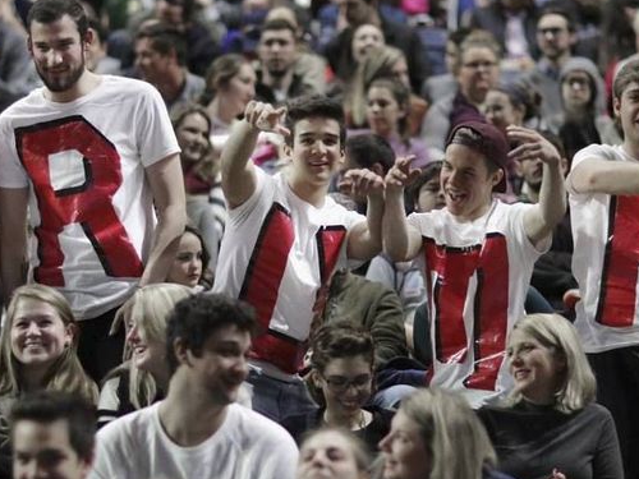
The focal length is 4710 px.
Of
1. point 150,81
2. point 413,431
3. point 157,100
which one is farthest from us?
point 150,81

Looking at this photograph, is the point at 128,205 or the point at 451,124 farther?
the point at 451,124

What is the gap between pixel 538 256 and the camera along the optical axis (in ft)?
56.1

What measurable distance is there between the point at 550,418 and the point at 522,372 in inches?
7.6

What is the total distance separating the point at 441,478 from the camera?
555 inches

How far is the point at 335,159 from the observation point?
17053 millimetres

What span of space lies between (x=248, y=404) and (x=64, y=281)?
3.23 ft

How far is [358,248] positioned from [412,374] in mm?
1282

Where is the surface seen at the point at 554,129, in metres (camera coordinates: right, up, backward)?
(1.27, 0.59, -25.45)

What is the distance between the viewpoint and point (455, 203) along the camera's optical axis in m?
17.2

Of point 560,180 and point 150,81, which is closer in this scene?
point 560,180

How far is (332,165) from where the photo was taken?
1705 centimetres

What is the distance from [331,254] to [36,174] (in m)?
1.16

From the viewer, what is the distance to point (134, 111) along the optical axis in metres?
16.5

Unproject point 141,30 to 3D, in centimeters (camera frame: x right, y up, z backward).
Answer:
(-97, 113, -2550)

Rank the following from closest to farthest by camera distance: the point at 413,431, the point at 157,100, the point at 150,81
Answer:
the point at 413,431, the point at 157,100, the point at 150,81

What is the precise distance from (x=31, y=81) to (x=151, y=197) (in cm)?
1002

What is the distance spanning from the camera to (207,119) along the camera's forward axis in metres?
22.1

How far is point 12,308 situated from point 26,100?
135 cm

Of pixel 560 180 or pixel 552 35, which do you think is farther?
pixel 552 35

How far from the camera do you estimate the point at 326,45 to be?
28.4 meters

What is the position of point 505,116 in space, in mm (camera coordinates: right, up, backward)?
(928, 612, -23510)

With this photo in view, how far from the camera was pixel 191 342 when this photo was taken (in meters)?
13.9
